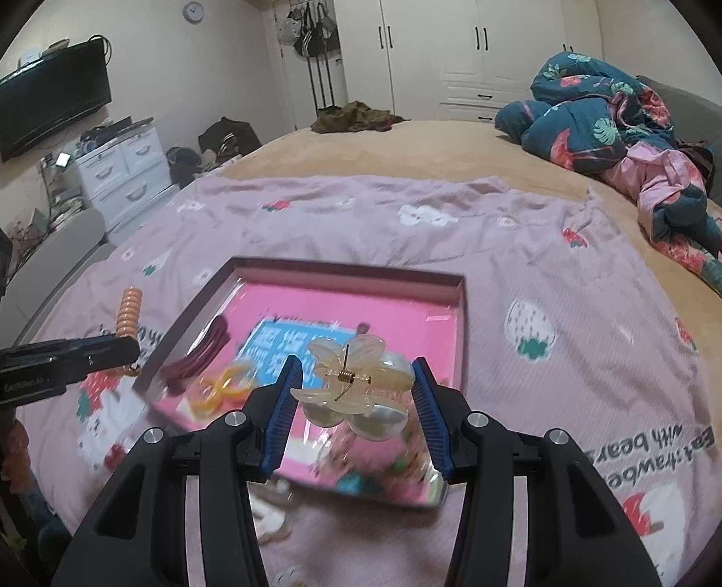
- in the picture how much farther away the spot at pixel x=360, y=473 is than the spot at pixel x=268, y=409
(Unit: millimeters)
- 75 millimeters
